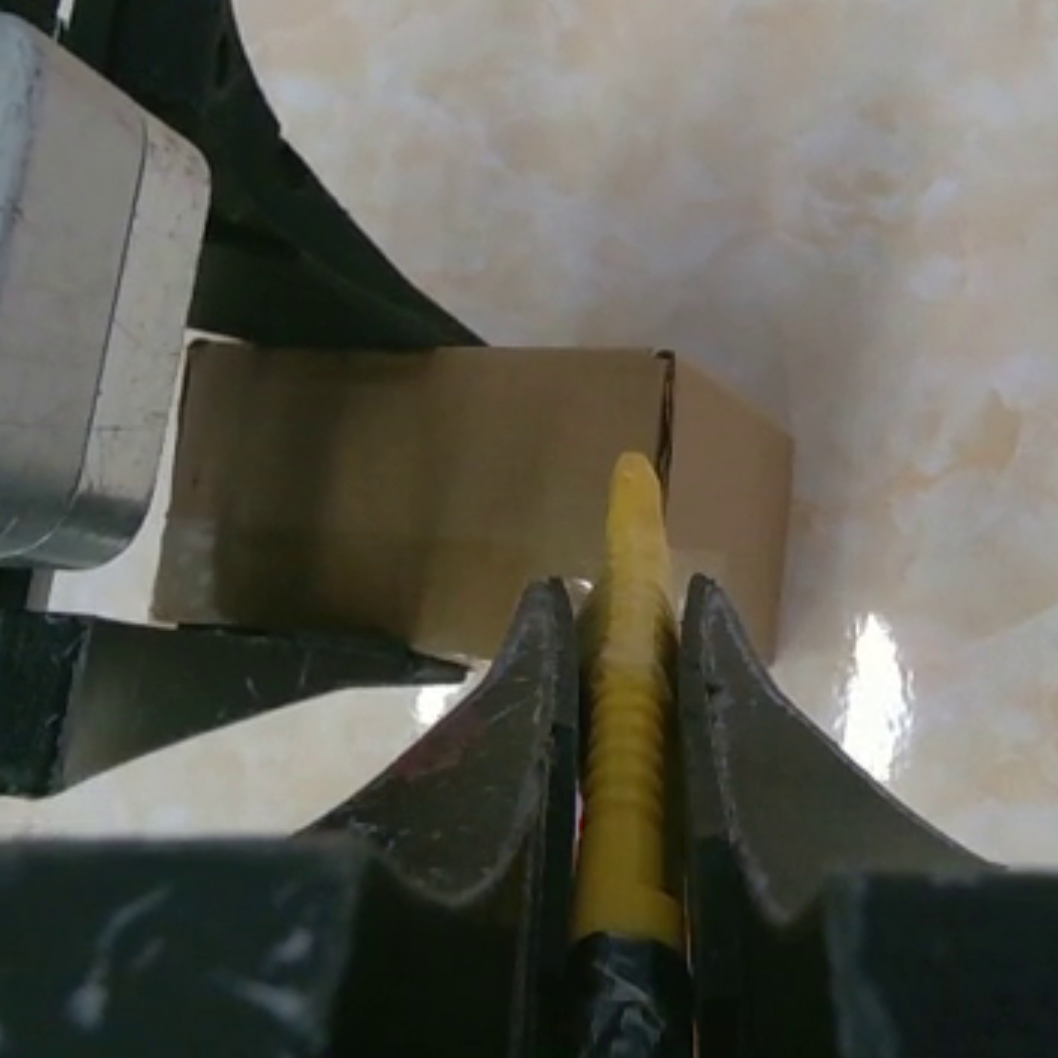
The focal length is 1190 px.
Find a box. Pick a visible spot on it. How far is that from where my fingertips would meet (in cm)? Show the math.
Where the fingertips would meet: at (645, 613), depth: about 14.9 cm
Box: at (357, 489), depth: about 23.4 cm
Forward = object depth - fingertip depth = 23.4 - 14.9 = 8.5 cm
Right of the fingertips: about -5.9 cm
Down from the fingertips: about -1.3 cm
Straight-line distance = sqrt(forward^2 + right^2 + down^2) = sqrt(8.5^2 + (-5.9)^2 + (-1.3)^2) = 10.4 cm
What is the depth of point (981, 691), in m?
0.29
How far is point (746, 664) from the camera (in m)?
0.12
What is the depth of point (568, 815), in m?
0.08
